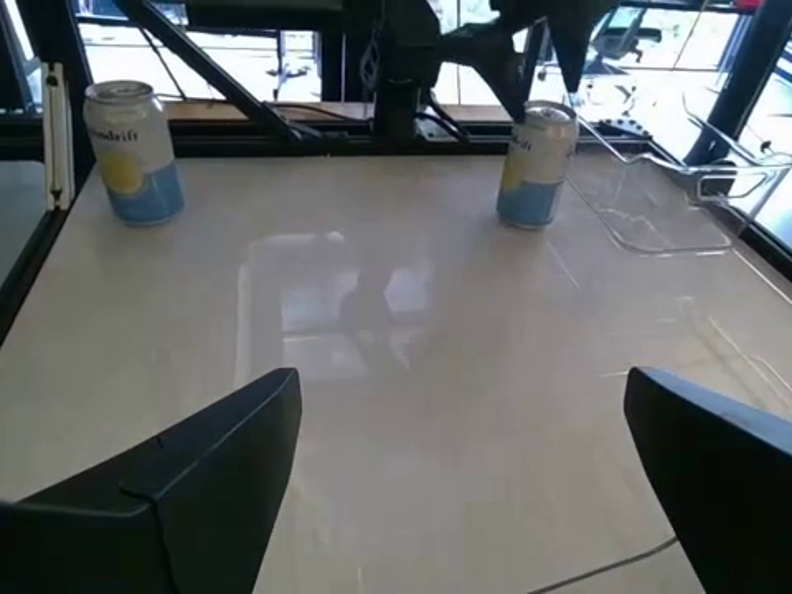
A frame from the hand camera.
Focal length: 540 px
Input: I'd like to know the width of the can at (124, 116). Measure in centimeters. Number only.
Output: 6.4
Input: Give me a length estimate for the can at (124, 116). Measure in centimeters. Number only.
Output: 13.1
